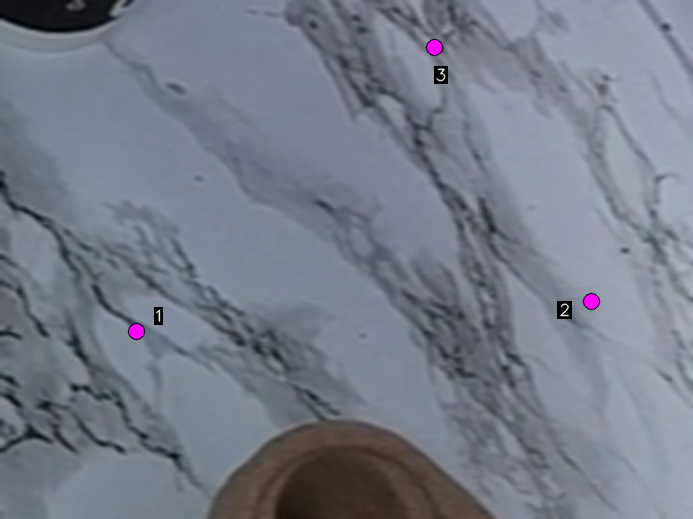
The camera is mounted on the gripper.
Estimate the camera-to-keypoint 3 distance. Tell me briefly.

Roughly 36.8 cm from the viewpoint.

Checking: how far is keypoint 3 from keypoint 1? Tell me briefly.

Roughly 18.0 cm.

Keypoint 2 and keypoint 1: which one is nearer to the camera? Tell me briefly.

The nearer one is keypoint 1.

